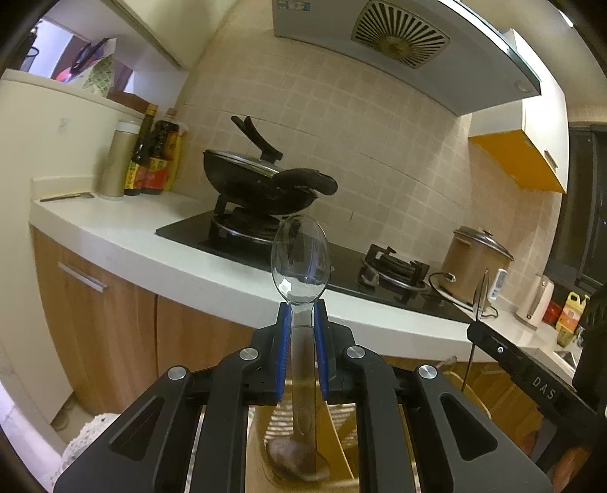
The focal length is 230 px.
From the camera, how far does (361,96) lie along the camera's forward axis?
0.754 meters

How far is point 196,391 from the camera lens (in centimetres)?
6.0

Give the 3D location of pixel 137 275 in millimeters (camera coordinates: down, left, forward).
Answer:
(35, 236, 272)

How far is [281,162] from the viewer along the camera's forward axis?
32.01 inches

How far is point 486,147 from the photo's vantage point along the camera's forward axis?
779mm

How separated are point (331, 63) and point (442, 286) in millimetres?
967

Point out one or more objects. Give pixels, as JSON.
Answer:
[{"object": "tan utensil holder", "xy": [334, 429]}, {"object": "range hood", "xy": [402, 42]}, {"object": "clear plastic spoon", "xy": [301, 258]}]

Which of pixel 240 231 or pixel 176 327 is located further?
pixel 240 231

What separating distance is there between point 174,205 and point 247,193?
277mm

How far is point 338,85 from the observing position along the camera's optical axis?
2.423 ft

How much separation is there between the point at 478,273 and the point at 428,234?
1.103ft

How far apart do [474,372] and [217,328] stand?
0.594 metres

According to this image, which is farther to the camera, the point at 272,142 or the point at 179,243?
the point at 272,142

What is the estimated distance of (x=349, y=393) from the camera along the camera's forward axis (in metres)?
0.066

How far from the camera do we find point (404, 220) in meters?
0.901

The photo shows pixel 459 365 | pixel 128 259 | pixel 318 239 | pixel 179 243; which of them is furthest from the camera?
pixel 459 365

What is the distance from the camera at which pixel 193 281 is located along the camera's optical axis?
27.9 cm

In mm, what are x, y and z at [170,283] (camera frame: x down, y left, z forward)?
(43, 179, 278)
